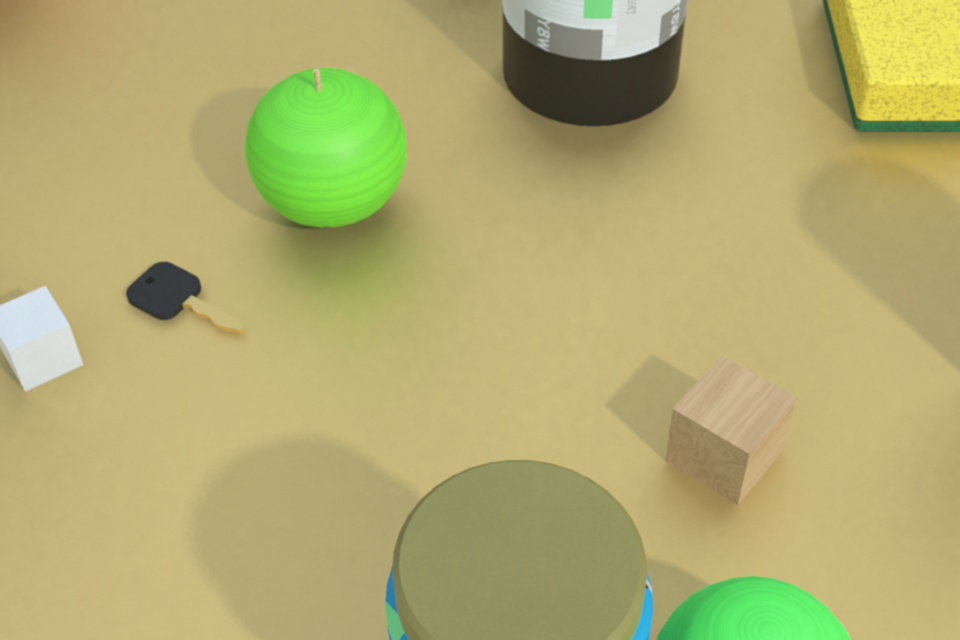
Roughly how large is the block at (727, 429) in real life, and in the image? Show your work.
True span ≈ 4.6 cm
Edges: (697, 479), (760, 377)
Apparent span = √((760 - 697)² + (479 - 377)²) = 120 px
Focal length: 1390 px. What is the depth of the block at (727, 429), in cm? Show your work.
Depth = focal length · true span / apparent span = 1390 · 4.6 / 120 = 53.3 cm
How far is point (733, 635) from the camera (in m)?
0.417
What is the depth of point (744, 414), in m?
0.512
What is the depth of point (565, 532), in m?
0.390
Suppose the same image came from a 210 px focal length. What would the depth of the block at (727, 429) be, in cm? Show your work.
Depth = focal length · true span / apparent span = 210 · 4.6 / 120 = 8.0 cm
